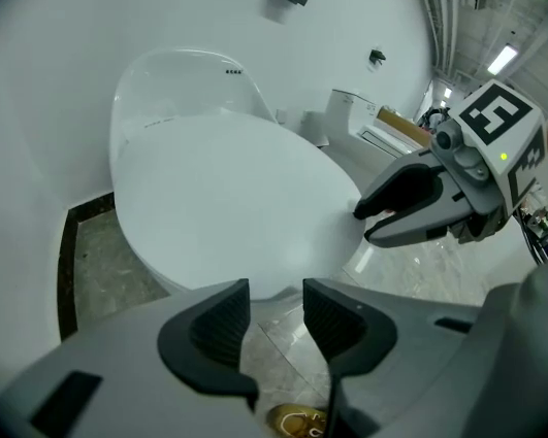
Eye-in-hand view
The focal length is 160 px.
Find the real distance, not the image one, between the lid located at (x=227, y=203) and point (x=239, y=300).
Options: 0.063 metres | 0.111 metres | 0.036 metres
0.111 metres
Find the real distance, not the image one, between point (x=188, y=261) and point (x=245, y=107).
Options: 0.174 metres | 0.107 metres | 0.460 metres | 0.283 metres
0.460 metres
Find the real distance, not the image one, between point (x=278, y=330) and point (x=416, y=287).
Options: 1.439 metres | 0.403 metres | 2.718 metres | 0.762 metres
0.762 metres
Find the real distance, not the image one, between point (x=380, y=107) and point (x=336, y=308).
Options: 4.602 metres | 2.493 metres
2.493 metres
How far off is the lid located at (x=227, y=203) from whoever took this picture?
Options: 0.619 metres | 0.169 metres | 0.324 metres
0.169 metres
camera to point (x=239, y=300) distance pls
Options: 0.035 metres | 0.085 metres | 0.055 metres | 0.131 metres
0.085 metres
